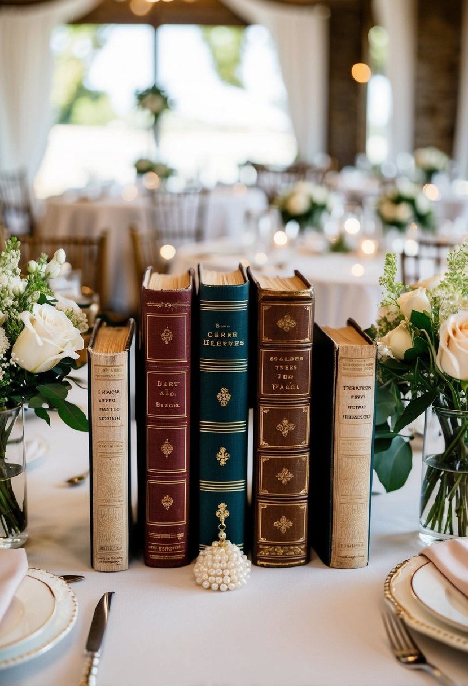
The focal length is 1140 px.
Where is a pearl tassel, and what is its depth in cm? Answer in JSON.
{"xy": [222, 562], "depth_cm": 90.8}
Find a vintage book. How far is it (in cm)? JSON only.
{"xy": [167, 415], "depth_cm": 91.6}
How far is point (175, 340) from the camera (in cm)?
90.7
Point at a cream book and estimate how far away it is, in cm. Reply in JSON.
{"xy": [110, 444], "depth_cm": 90.4}
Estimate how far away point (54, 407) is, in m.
0.939
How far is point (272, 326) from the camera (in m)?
0.909
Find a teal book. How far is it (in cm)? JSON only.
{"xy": [222, 403], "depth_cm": 92.0}
